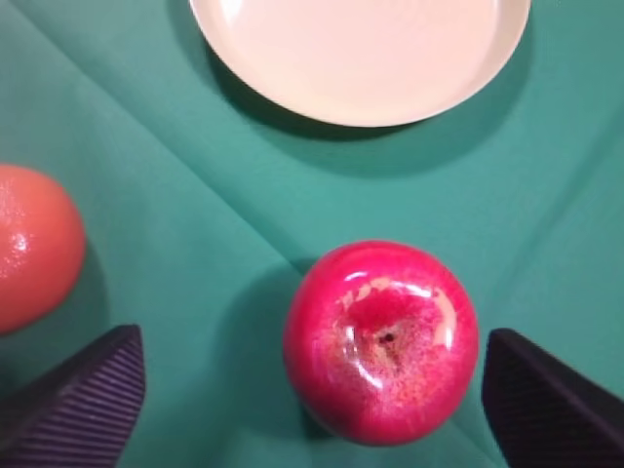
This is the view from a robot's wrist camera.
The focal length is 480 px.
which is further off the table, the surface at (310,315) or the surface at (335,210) the surface at (310,315)
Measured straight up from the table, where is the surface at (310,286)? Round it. 2 inches
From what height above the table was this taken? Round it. 9 inches
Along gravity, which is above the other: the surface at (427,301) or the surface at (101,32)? the surface at (427,301)
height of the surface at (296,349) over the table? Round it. 2 inches
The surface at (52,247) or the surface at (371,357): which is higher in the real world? the surface at (371,357)
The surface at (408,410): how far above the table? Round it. 3 inches
